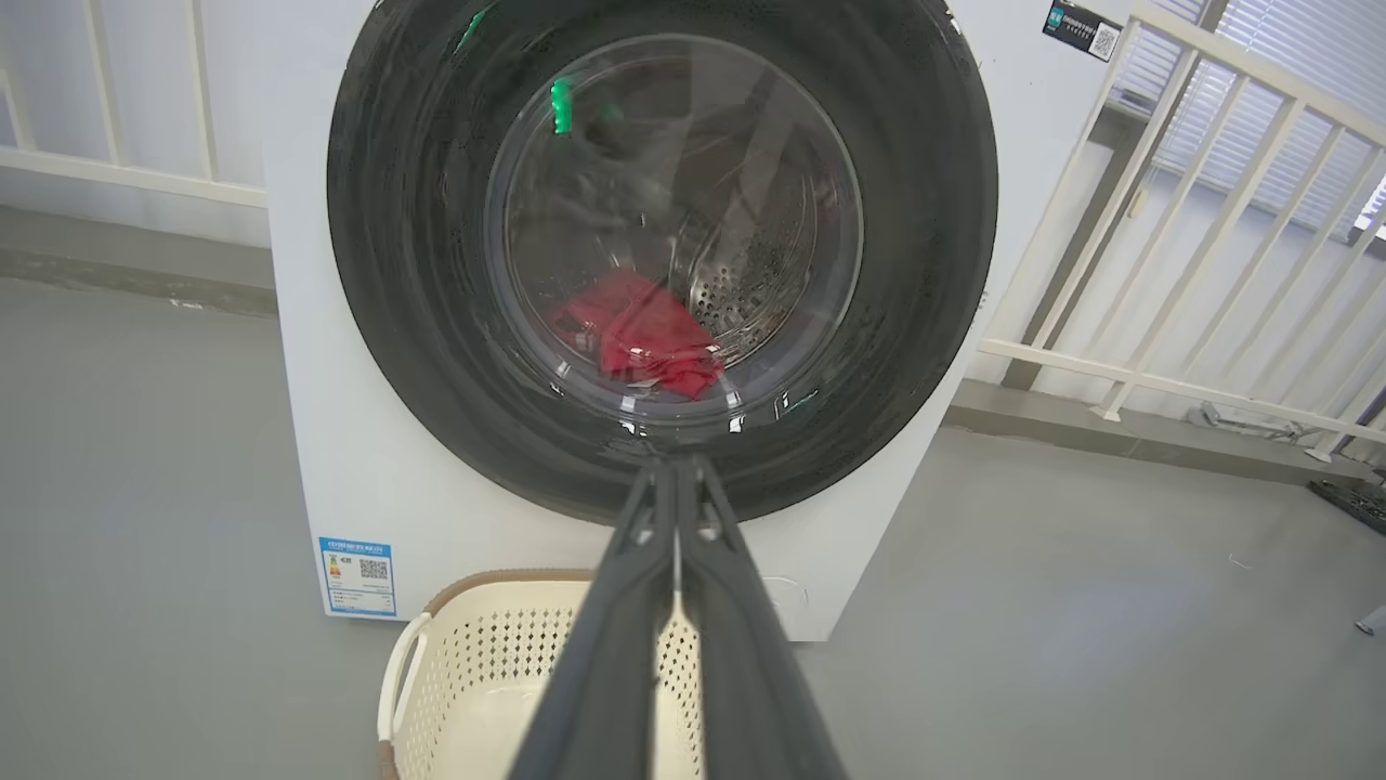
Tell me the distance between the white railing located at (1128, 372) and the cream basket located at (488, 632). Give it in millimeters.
about 1424 mm
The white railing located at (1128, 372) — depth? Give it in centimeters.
about 119 cm
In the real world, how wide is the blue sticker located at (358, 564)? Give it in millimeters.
about 62 mm
